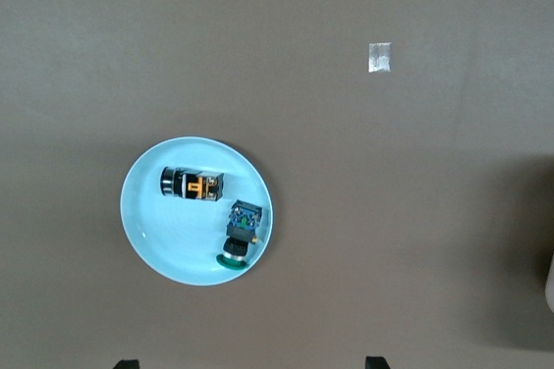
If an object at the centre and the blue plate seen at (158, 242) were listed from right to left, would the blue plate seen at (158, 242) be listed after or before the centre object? After
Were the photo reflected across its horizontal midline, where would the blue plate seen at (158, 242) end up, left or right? Left
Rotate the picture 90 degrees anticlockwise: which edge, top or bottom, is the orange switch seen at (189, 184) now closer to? Bottom
